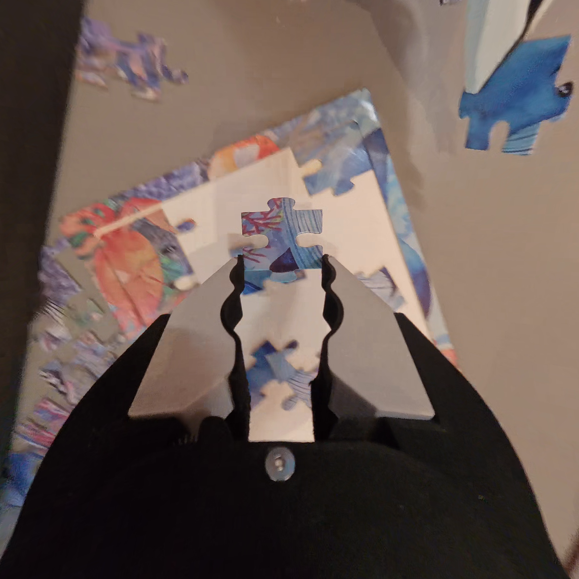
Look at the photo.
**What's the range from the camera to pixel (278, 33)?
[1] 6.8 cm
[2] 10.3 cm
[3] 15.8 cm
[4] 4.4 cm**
3

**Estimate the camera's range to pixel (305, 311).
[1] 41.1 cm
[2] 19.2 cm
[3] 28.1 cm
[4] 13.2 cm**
2

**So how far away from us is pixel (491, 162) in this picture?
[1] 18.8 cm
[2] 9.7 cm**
1

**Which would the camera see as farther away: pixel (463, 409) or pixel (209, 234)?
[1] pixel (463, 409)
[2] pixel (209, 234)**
2

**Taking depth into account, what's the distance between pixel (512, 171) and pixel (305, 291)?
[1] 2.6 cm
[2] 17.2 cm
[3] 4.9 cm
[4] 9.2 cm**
2

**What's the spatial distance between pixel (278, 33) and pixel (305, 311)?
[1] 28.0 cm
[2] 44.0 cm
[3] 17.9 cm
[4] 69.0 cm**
3

